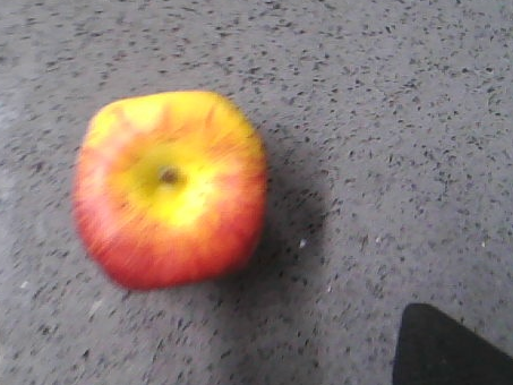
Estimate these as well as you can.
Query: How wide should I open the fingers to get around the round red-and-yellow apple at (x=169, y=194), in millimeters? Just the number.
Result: 63
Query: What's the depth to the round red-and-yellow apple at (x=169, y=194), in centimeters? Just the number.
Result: 18.0
